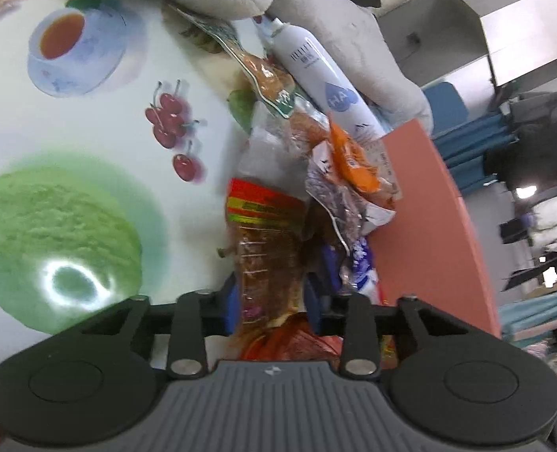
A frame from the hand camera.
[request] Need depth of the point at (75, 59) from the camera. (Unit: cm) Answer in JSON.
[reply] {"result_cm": 12.5}
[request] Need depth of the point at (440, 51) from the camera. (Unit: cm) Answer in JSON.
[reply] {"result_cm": 163.0}
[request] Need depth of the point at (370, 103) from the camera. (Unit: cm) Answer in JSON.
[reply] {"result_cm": 62.5}
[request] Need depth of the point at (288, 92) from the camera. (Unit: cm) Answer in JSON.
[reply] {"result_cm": 24.5}
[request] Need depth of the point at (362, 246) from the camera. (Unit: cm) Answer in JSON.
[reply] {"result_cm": 28.7}
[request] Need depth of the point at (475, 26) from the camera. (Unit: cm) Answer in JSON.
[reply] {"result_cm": 127.5}
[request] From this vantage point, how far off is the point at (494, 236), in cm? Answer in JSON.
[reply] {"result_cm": 195.5}
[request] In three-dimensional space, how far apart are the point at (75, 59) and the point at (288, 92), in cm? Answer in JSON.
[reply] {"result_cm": 17.9}
